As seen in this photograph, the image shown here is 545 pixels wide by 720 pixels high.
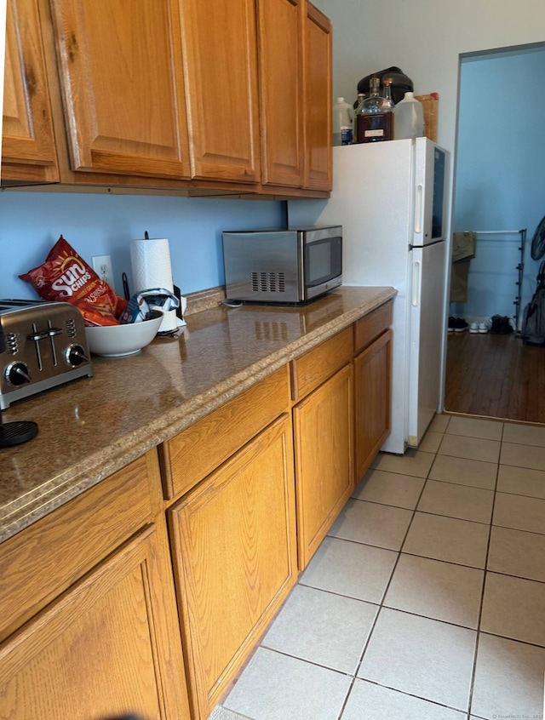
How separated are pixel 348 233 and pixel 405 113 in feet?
2.13

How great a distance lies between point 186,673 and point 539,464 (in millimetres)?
2047

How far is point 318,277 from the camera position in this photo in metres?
2.18

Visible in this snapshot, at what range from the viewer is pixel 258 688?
143cm

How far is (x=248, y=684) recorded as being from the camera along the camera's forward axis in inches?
56.6

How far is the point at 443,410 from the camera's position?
3242 millimetres

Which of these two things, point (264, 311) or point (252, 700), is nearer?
point (252, 700)

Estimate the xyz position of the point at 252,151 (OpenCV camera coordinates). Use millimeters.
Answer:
(-68, -704, 1773)

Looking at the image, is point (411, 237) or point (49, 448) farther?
point (411, 237)

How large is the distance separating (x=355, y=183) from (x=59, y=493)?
211 centimetres

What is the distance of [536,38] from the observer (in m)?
2.59

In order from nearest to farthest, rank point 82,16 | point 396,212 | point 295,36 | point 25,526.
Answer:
point 25,526
point 82,16
point 295,36
point 396,212

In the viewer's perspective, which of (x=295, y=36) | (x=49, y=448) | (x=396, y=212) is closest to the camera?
(x=49, y=448)

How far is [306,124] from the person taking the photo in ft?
6.97

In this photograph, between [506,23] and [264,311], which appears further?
[506,23]

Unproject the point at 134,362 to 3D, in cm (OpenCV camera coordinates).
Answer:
(-35, 1, 133)

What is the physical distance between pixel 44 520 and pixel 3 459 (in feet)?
0.43

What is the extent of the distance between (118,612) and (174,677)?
0.28 meters

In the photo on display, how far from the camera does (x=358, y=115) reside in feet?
8.04

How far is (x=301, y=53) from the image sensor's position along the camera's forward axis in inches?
80.0

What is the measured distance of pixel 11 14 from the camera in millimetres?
975

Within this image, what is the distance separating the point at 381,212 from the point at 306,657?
72.7 inches

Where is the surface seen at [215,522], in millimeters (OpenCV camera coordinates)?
(-129, 369, 1193)
